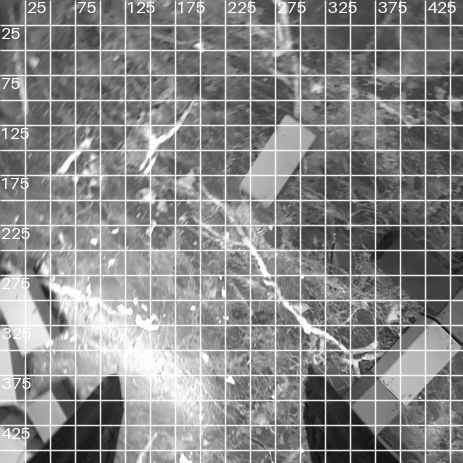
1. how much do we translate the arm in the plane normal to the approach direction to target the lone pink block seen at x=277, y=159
right: 4.9 cm, up: 4.8 cm
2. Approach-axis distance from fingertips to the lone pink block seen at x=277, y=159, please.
~14.3 cm
